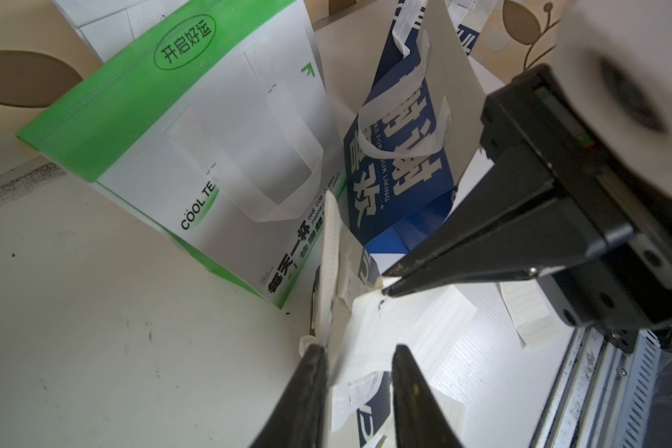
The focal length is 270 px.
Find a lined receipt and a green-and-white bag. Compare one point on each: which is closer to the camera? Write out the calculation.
Lined receipt: at (537, 326), depth ≈ 40.9 cm
Green-and-white bag: at (196, 130), depth ≈ 18.5 cm
Compare the depths: 18.5 < 40.9
Answer: green-and-white bag
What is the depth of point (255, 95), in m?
0.223
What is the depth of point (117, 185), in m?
0.151
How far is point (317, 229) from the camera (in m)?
0.354
